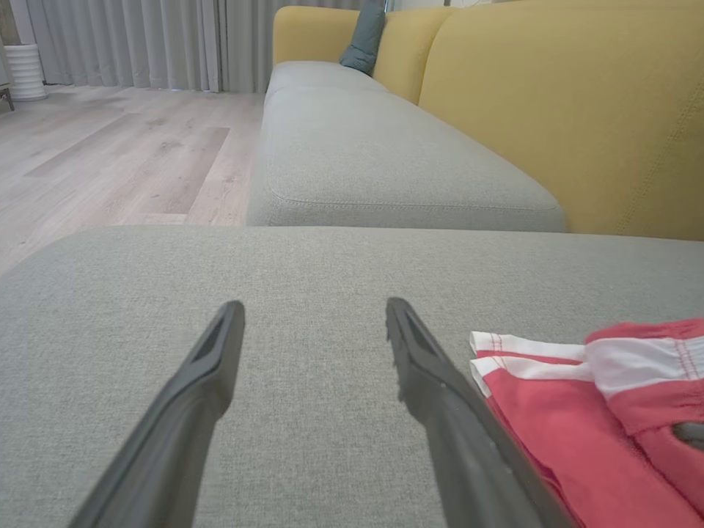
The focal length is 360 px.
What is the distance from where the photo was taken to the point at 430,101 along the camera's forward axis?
4.634 feet

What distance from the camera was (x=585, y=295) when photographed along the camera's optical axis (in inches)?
13.01

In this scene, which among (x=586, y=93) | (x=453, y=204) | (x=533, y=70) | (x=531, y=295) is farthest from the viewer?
(x=533, y=70)

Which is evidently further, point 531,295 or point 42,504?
point 531,295

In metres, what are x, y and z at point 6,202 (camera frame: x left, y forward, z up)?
(1.194, 1.101, 0.218)

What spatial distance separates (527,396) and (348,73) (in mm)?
2036

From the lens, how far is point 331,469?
17.6 cm

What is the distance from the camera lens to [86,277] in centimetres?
28.8

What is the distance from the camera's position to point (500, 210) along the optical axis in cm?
63.1

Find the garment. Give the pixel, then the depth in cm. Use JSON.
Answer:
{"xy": [540, 411], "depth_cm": 21.3}

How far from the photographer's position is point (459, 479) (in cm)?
6.5

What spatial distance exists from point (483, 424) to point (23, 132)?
2595 millimetres

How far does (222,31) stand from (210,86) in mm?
453

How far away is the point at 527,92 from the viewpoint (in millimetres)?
862

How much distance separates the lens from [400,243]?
394 mm

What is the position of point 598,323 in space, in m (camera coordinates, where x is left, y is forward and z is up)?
(-0.193, 0.297, -0.047)

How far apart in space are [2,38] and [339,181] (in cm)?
314.4

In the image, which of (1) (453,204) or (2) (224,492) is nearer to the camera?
(2) (224,492)
